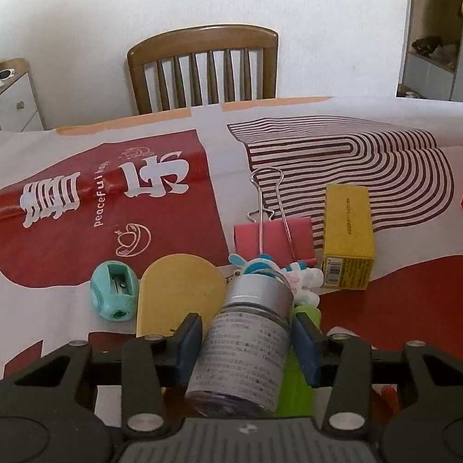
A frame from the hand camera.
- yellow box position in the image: (347,236)
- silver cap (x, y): (259,293)
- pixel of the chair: (205,67)
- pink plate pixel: not in view
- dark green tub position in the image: not in view
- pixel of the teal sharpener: (113,294)
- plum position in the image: no plum in view
